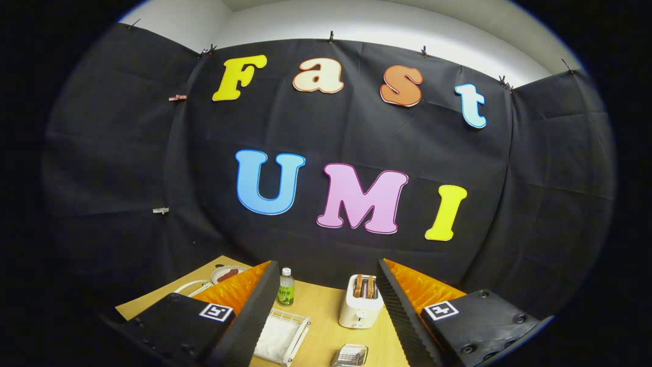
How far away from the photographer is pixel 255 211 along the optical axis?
0.881 meters

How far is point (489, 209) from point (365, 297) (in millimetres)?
804

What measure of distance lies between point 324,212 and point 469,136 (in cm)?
81.2

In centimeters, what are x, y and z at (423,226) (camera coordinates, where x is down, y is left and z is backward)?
(22.6, -44.1, -80.9)

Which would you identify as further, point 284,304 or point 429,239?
point 429,239

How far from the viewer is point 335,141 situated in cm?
83.3

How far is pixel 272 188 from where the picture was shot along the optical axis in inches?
34.11

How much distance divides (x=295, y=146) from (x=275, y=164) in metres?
0.126

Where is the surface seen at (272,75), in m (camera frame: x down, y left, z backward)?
(-0.630, 0.280, -0.853)

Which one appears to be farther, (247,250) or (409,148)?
(247,250)

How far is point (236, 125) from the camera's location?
0.879 metres

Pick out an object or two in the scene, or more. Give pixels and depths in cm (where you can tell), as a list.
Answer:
- basket [350, 357]
- black cloth wall [332, 139]: 83.4 cm
- rack [284, 336]
- toaster [360, 303]: 50.3 cm
- small clear bottle [285, 288]

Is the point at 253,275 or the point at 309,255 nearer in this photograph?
the point at 253,275

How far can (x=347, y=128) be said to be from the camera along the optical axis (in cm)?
82.5

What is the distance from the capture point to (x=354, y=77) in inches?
31.75

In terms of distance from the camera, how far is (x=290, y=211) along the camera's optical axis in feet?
2.831

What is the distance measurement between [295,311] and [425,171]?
845mm

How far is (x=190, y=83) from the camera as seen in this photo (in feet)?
2.934
